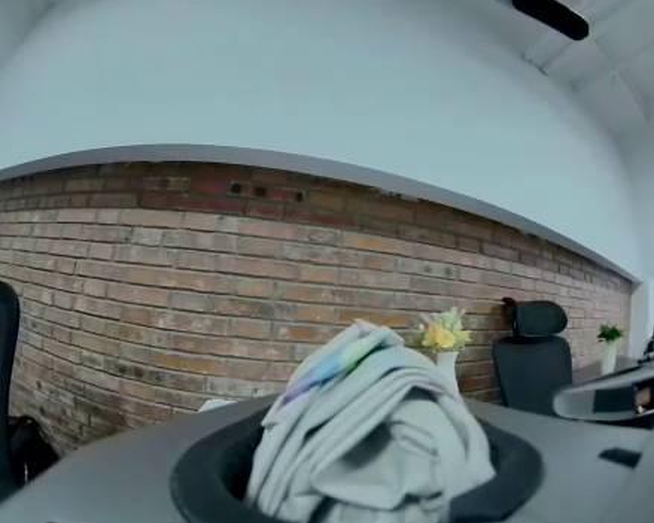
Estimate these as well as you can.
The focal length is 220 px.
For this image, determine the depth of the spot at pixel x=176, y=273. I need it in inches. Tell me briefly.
The estimated depth of the spot at pixel x=176, y=273 from the camera is 24.5 inches.
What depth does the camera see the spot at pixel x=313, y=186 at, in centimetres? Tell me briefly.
The distance between the lens and the spot at pixel x=313, y=186 is 71.5 centimetres.
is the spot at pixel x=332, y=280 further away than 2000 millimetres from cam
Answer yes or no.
No
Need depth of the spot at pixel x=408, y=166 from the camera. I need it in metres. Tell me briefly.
The distance between the lens and the spot at pixel x=408, y=166 is 0.614 metres.
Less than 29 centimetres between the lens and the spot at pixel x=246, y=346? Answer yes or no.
No
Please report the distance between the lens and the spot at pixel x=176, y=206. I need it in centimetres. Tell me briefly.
The spot at pixel x=176, y=206 appears at a camera distance of 65.4 centimetres.
